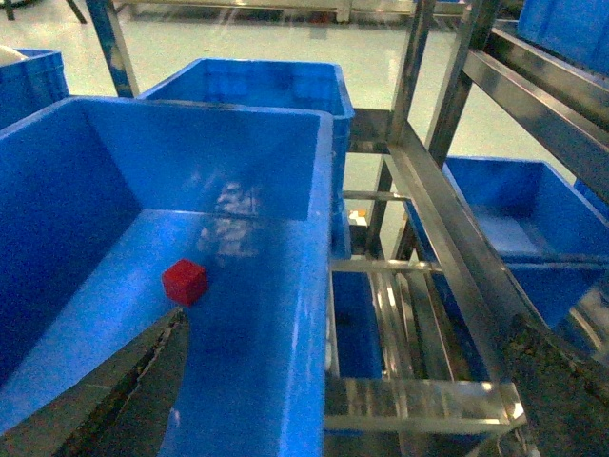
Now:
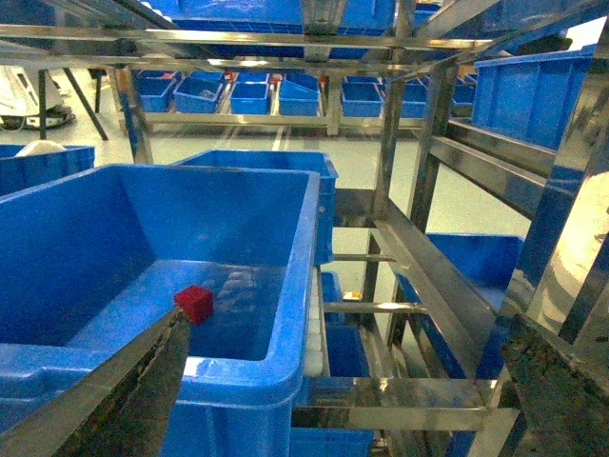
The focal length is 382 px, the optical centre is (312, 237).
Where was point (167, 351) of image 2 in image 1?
on the gripper
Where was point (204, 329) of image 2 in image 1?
[199, 311]
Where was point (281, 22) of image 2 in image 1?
out of view
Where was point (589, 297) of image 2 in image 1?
out of view
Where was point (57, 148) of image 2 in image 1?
[14, 56]
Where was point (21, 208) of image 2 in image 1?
out of view
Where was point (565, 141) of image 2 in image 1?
out of view
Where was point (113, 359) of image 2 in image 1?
on the gripper
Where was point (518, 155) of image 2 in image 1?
[582, 93]
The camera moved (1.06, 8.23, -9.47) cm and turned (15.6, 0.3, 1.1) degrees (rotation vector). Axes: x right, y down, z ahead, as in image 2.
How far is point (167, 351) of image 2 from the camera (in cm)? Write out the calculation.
Match in image 1: it moves with the camera, so can't triangulate
Depth ≈ 8.2 cm
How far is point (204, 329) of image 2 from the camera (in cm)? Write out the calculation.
Match in image 1: (199, 311)
Lens distortion: small
Without the rotation = (199, 311) rotated by (-15.6, -0.3, -1.1) degrees = (188, 431)
Shift in y = 431 - 329 = 102 px
Pixels from centre = 431 - 237 = 194 px
Depth = (focal length × move down - pixels from centre × move ahead) / shift = (382 × 8.23 - 194 × (-9.47)) / 102 = (3143.86 - (-1837.18)) / 102 = 4981.04 / 102 = 48.8 cm
